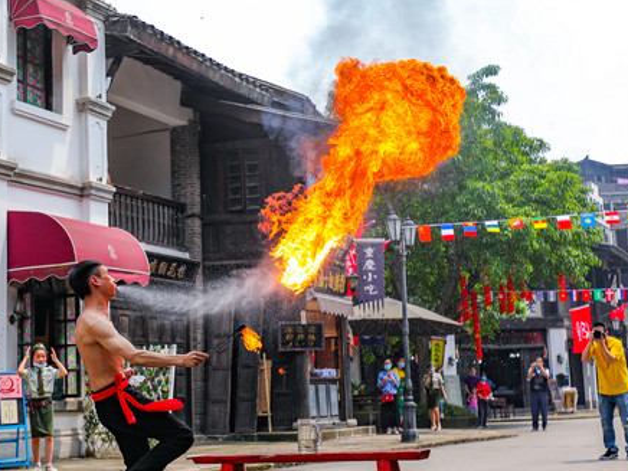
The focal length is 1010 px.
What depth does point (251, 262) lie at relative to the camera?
803 inches

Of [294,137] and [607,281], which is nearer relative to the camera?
[294,137]

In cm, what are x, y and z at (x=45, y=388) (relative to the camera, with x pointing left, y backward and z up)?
(350, -1301, -199)

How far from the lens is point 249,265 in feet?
67.1

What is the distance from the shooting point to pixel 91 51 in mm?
17020

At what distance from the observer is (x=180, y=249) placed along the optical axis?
20291 mm

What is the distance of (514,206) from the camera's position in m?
32.2

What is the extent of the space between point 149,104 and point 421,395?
44.6 ft

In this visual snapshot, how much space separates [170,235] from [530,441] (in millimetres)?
8197

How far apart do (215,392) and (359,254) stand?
194 inches

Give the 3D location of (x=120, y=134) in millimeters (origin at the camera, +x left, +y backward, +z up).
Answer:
(4125, -21306, 2147)

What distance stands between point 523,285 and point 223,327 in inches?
599

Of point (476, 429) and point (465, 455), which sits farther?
point (476, 429)

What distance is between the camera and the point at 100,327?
6224 millimetres

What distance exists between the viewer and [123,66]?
778 inches

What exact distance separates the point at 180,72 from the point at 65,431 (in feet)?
25.7

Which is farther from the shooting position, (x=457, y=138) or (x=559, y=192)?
(x=559, y=192)

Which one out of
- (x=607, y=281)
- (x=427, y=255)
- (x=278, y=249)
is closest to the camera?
(x=278, y=249)

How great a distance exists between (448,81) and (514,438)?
887cm

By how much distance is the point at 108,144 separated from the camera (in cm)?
2176

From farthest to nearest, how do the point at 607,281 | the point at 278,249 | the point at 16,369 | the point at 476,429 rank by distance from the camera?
the point at 607,281
the point at 476,429
the point at 278,249
the point at 16,369

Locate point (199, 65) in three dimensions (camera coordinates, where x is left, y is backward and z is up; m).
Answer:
(2.22, -19.44, 3.29)

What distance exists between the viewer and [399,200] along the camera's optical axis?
108 feet
